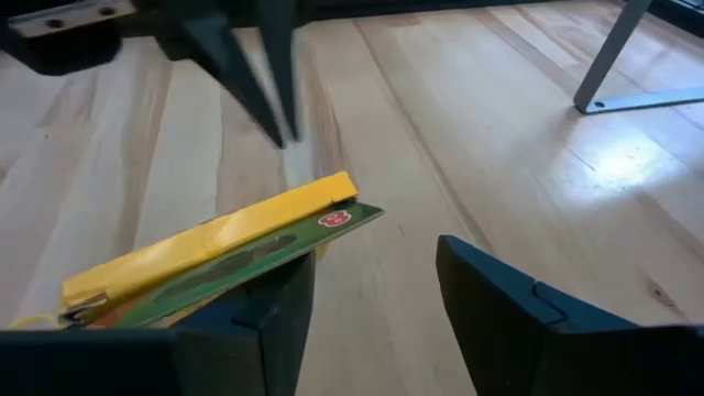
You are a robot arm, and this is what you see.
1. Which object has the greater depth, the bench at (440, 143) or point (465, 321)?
the bench at (440, 143)
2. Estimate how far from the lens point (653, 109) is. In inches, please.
roughly 11.1 inches
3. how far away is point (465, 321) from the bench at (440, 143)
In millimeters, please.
roughly 182 millimeters
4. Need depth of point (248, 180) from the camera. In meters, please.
roughly 0.227 meters
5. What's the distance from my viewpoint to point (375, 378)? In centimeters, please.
roughly 15.2 centimeters
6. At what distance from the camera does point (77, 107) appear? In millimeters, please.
roughly 281 millimeters
